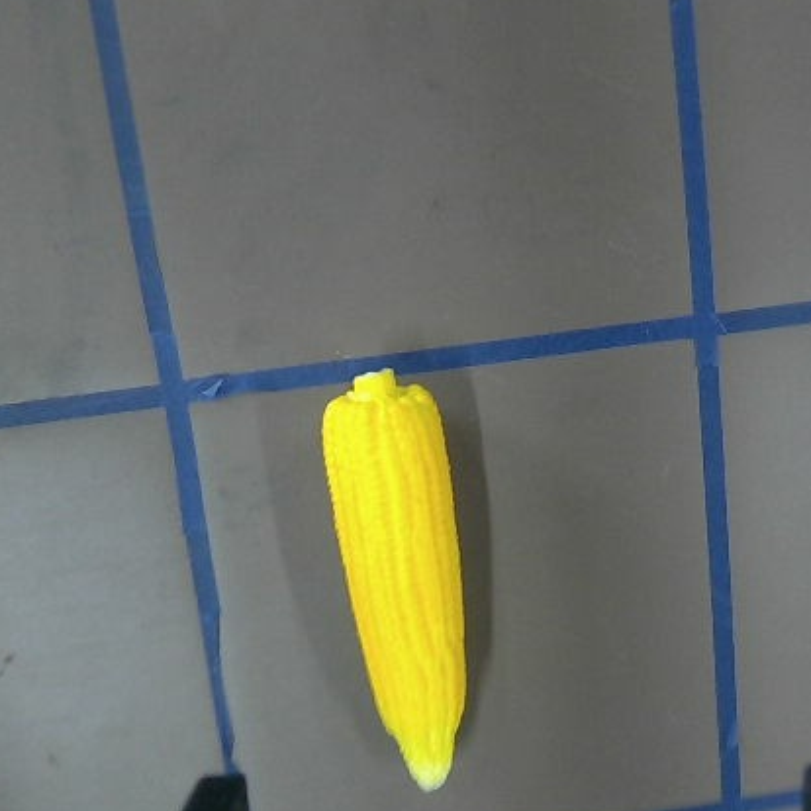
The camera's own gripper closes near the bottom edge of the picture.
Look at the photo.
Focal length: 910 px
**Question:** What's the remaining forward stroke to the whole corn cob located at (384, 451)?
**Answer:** 20.6 centimetres

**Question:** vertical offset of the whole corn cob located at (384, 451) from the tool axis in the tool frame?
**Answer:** 4.1 centimetres up

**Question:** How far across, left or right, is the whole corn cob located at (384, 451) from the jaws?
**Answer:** 4.1 centimetres to the left

